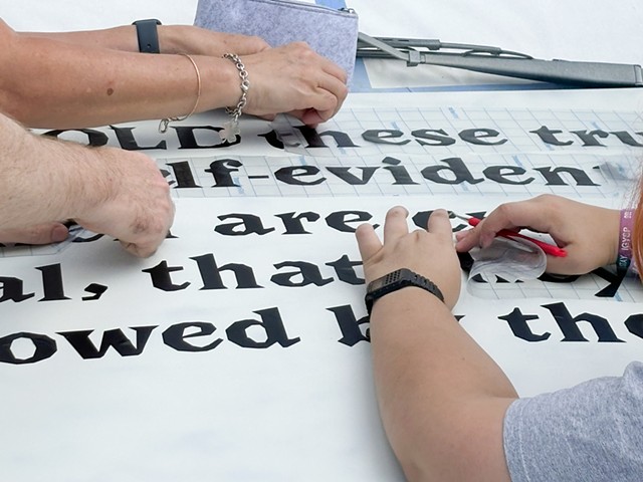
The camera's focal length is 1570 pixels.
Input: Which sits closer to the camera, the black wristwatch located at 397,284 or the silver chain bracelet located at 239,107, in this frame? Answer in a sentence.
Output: That's the black wristwatch.
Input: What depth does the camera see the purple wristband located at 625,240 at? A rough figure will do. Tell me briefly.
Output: 5 feet or so.
